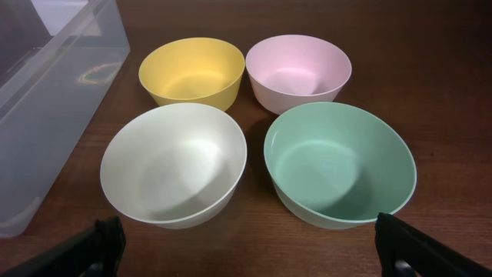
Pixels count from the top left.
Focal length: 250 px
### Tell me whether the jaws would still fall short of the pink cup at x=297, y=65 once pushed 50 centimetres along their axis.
no

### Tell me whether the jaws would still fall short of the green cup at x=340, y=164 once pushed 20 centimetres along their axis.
no

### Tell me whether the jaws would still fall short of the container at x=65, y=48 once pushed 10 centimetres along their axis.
yes

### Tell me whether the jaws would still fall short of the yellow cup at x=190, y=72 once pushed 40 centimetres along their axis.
no

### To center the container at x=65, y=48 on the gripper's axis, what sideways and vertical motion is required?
left: 16.9 centimetres, up: 5.1 centimetres

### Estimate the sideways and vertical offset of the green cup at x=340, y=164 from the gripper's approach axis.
right: 9.6 centimetres, down: 5.6 centimetres

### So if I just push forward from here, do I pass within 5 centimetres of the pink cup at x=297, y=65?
no

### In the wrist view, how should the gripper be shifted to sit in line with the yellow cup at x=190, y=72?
left: 7.5 centimetres, up: 1.0 centimetres

